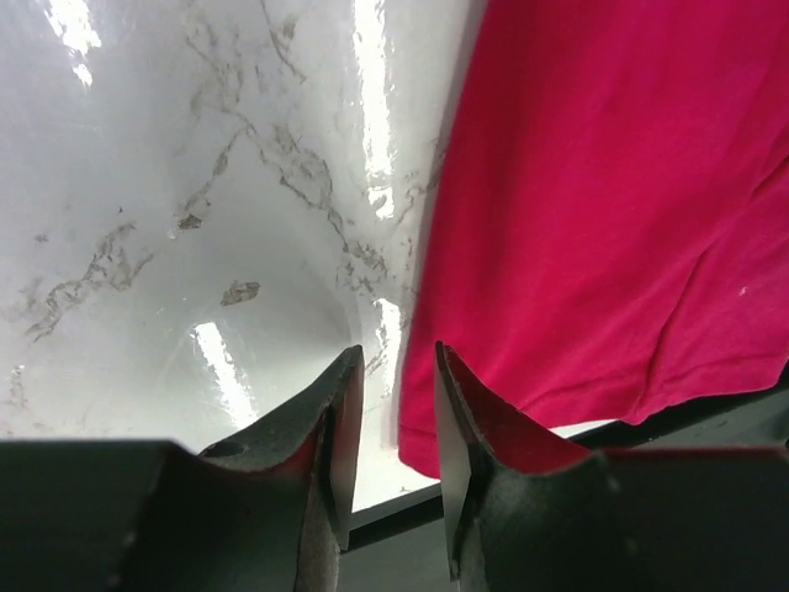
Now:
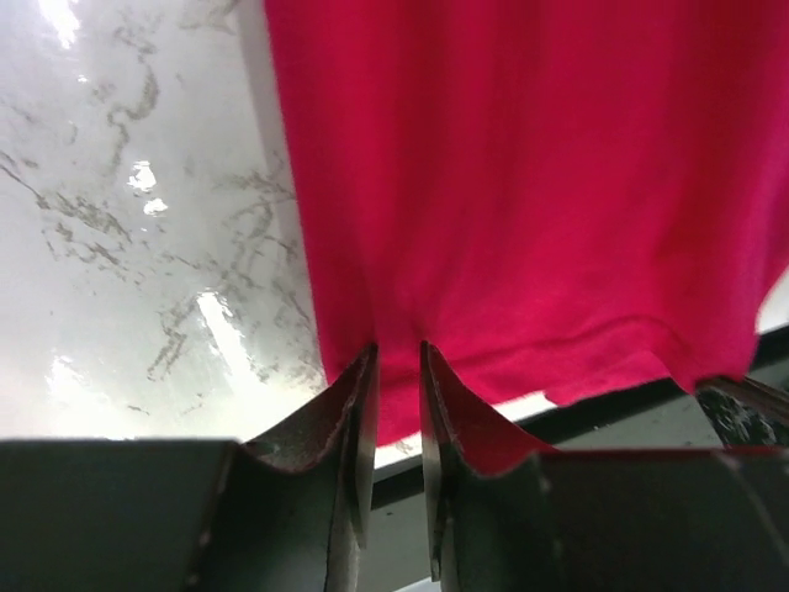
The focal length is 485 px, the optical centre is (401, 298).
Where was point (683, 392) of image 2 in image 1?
[721, 410]
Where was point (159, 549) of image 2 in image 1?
on the gripper
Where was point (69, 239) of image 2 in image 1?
[350, 274]
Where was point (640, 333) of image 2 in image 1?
[704, 354]
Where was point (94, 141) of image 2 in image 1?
[392, 207]
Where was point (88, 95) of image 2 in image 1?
[401, 178]
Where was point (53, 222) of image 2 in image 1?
[345, 261]
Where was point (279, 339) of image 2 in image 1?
hidden
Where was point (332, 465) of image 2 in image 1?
on the gripper
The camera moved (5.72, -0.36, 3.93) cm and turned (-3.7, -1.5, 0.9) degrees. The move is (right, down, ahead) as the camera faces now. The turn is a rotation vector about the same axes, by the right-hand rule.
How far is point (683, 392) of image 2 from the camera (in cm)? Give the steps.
In image 1: (721, 410)
Lens distortion: small
Without the rotation = (721, 410) rotated by (3.7, 1.5, -0.9) degrees = (737, 374)
Disparity in x = 737 - 683 = 54 px
Pixels from centre = 737 - 401 = 336 px
Depth = (focal length * move right - pixels from centre * move ahead) / disparity = (485 * 5.72 - 336 * 3.93) / 54 = (2774.2 - 1320.48) / 54 = 1453.72 / 54 = 26.9 cm
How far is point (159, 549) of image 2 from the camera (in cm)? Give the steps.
In image 1: it moves with the camera, so can't triangulate
Estimated depth: about 3.1 cm
